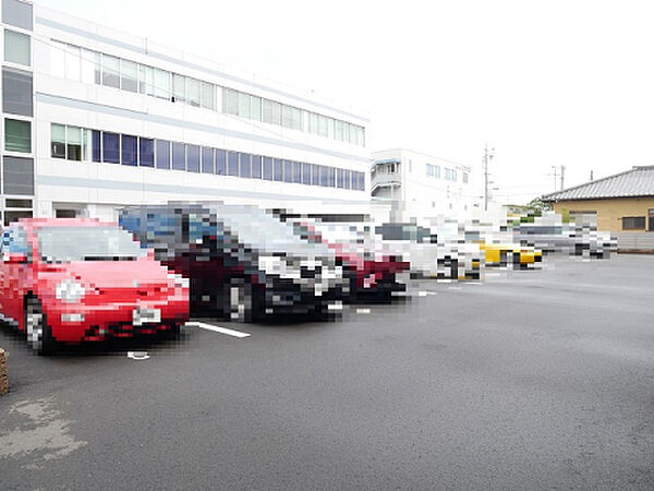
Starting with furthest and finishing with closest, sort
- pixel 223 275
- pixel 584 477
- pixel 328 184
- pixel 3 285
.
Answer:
pixel 328 184 > pixel 223 275 > pixel 3 285 > pixel 584 477

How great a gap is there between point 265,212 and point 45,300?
397 cm

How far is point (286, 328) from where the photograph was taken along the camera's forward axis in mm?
7098

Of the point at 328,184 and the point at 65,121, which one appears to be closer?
the point at 65,121

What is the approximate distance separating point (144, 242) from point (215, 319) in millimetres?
1608

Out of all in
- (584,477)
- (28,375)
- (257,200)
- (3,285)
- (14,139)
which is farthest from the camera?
(257,200)

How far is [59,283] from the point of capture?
207 inches

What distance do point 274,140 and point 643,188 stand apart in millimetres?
26933

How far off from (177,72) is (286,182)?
11.3 m

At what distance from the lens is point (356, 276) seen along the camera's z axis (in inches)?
356

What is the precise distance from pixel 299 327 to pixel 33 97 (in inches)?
950

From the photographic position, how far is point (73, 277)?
5.34m

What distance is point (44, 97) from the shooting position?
25.1 m

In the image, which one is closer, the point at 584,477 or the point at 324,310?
the point at 584,477

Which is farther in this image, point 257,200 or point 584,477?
point 257,200

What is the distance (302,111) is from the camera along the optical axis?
40031 mm

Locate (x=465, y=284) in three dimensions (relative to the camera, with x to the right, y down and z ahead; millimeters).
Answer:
(3614, 1006, 12961)

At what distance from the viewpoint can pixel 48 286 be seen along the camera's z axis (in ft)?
17.4

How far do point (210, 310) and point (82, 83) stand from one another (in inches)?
941

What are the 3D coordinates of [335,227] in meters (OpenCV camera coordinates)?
(0.17, -0.37, 10.29)

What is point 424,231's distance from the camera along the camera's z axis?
45.8 ft

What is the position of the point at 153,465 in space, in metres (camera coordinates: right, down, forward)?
(-1.08, 1.36, 3.09)

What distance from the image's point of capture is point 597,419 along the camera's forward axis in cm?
385
